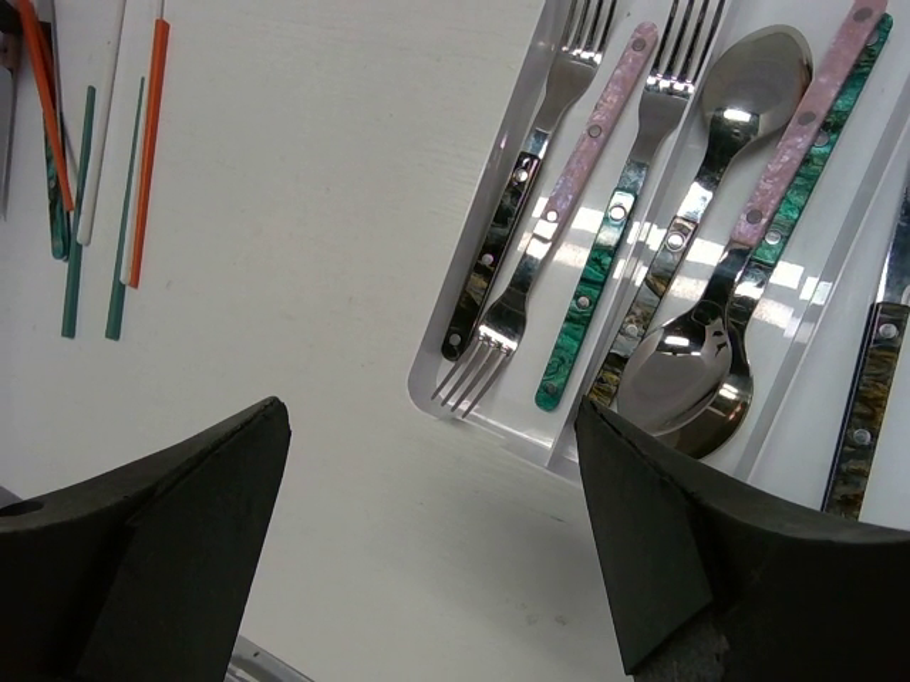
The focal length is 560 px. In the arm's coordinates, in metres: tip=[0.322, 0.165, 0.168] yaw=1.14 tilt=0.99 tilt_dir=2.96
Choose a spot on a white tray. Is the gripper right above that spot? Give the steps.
White tray: at (535, 434)
Going straight down, the gripper lands at: (543, 397)
Error right in the image ~ -0.005 m
Error up in the image ~ -0.020 m
Image right, in the arm's axes = (cos(yaw), sin(yaw)) = (cos(1.14), sin(1.14)) = (0.418, 0.909)
Image up, in the arm's axes = (-sin(yaw), cos(yaw)) = (-0.909, 0.418)
Move = error right * image right + error up * image up = -0.005 * (0.418, 0.909) + (-0.020) * (-0.909, 0.418) = (0.016, -0.013) m
Goal = tip + move = (0.322, 0.165) + (0.016, -0.013) = (0.338, 0.152) m
Distance to move = sqrt(0.016**2 + (-0.013)**2) = 0.021 m
Lined up (within 0.02 m)? 0.021 >= 0.02, so no
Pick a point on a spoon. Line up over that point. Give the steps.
Spoon: at (674, 372)
Going straight down, the gripper lands at: (543, 397)
Error right in the image ~ 0.063 m
Error up in the image ~ 0.011 m
Image right, in the arm's axes = (cos(yaw), sin(yaw)) = (cos(1.14), sin(1.14)) = (0.418, 0.909)
Image up, in the arm's axes = (-sin(yaw), cos(yaw)) = (-0.909, 0.418)
Move = error right * image right + error up * image up = 0.063 * (0.418, 0.909) + 0.011 * (-0.909, 0.418) = (0.016, 0.062) m
Goal = tip + move = (0.322, 0.165) + (0.016, 0.062) = (0.338, 0.227) m
Distance to move = sqrt(0.016**2 + 0.062**2) = 0.064 m
Lined up to begin with (within 0.02 m)? 0.064 >= 0.02, so no
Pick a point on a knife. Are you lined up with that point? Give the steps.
Knife: at (886, 327)
Going straight down, the gripper lands at: (543, 397)
Error right in the image ~ 0.149 m
Error up in the image ~ 0.031 m
Image right, in the arm's axes = (cos(yaw), sin(yaw)) = (cos(1.14), sin(1.14)) = (0.418, 0.909)
Image up, in the arm's axes = (-sin(yaw), cos(yaw)) = (-0.909, 0.418)
Move = error right * image right + error up * image up = 0.149 * (0.418, 0.909) + 0.031 * (-0.909, 0.418) = (0.034, 0.148) m
Goal = tip + move = (0.322, 0.165) + (0.034, 0.148) = (0.356, 0.313) m
Distance to move = sqrt(0.034**2 + 0.148**2) = 0.152 m
Lined up (within 0.02 m)? 0.152 >= 0.02, so no
